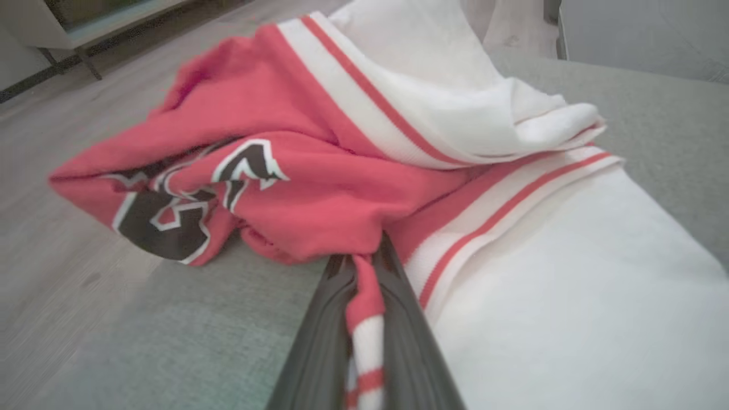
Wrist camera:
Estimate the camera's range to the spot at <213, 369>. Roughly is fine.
It's 4 in away.
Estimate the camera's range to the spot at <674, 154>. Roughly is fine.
It's 6 in away.
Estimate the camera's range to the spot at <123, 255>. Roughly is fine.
It's 23 in away.
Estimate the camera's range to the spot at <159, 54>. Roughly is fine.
It's 51 in away.
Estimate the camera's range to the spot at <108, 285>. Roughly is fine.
It's 21 in away.
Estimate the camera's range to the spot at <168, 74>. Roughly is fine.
It's 45 in away.
